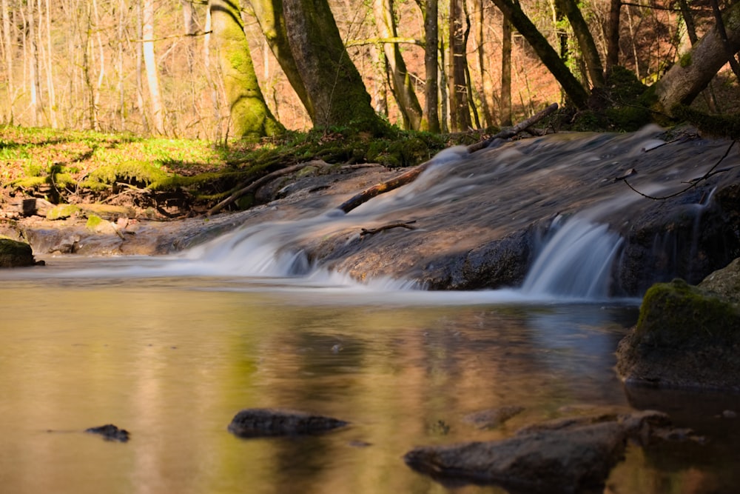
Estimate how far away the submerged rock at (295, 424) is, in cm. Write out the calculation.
Opposite edges: (227, 427), (347, 421)
Physical size ~ 39.1 cm
Size in pixels = sqrt((347 - 227)**2 + (427 - 421)**2) = 120 px
Focal length ~ 890 px
Depth = focal length * physical size / size in pixels = 890 * 39.1 / 120 = 290.0 cm
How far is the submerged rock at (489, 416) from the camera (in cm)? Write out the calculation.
Opposite edges: (462, 419), (524, 409)
Physical size ~ 21.2 cm
Size in pixels = sqrt((524 - 462)**2 + (419 - 409)**2) = 63 px
Depth = focal length * physical size / size in pixels = 890 * 21.2 / 63 = 299.5 cm
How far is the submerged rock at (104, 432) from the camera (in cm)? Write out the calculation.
Opposite edges: (91, 427), (127, 441)
Physical size ~ 12.5 cm
Size in pixels = sqrt((127 - 91)**2 + (441 - 427)**2) = 39 px
Depth = focal length * physical size / size in pixels = 890 * 12.5 / 39 = 285.3 cm
